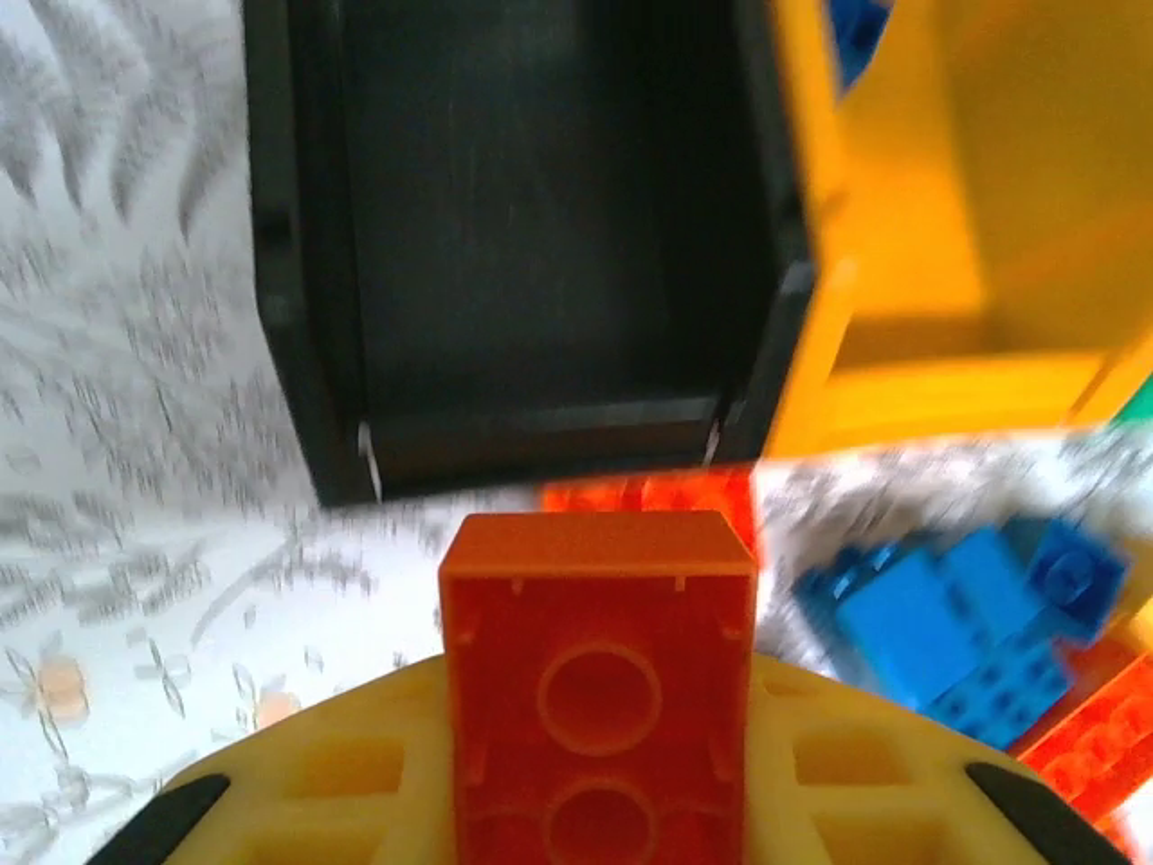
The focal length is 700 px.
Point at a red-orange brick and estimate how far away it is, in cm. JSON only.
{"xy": [600, 687], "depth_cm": 6.5}
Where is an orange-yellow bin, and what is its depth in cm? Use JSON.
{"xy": [901, 254], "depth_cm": 25.0}
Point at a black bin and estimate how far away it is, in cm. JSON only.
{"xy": [523, 449], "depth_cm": 18.2}
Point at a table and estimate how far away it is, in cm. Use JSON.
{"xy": [127, 359], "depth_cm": 20.4}
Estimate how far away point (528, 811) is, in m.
0.066
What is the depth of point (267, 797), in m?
0.060
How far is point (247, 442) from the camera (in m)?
0.206
